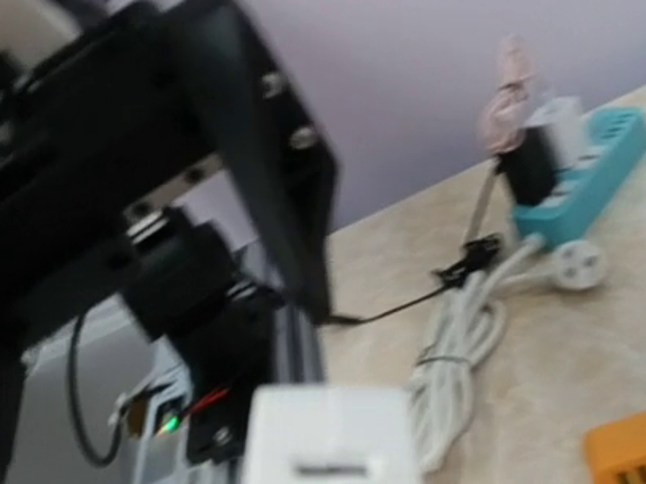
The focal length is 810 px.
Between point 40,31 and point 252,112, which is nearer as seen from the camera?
point 252,112

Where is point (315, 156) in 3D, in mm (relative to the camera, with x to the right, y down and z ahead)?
(-2, -23, 222)

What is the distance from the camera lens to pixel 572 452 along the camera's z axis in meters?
0.428

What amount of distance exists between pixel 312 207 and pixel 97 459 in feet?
1.539

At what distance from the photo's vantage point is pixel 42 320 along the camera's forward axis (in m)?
0.245

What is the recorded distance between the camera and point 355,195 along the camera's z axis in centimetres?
81.3

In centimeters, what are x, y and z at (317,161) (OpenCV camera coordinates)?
(-0.2, -2.2, 22.1)

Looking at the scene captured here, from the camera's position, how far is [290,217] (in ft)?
0.578

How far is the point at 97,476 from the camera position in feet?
2.001

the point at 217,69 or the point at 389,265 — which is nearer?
the point at 217,69

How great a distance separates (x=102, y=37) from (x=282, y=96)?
5.1cm

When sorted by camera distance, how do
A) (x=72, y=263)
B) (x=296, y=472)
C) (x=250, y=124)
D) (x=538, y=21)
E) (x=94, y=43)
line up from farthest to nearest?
(x=538, y=21) → (x=72, y=263) → (x=94, y=43) → (x=250, y=124) → (x=296, y=472)

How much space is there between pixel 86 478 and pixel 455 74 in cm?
49.2

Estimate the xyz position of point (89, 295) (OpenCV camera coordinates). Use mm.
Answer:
(-72, 16, 245)

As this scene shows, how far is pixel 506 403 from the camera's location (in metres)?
0.483

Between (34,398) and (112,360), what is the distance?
93 mm

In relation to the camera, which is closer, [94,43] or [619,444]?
[94,43]

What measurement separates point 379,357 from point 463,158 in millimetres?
297

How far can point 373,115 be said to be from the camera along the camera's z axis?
0.777 metres

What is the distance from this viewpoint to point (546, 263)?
21.73 inches

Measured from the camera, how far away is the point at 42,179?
0.220m

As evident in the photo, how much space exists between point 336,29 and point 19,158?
0.557 metres

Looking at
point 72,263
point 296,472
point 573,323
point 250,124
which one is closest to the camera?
point 296,472
